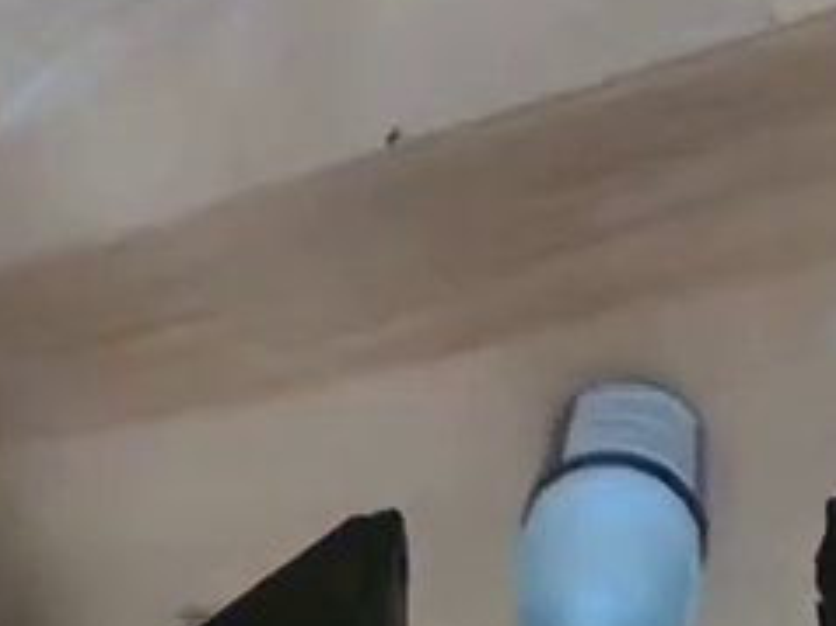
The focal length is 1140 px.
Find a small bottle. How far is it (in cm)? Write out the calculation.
Location: (617, 515)
Opposite edges: (519, 554), (701, 554)
Apparent size = 701 - 519 = 182 px
Real size ≈ 1.8 cm
Depth = focal length · real size / apparent size = 1140 · 1.8 / 182 = 11.3 cm
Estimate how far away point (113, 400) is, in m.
0.141
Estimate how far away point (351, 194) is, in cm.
12.8
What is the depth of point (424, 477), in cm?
13.9
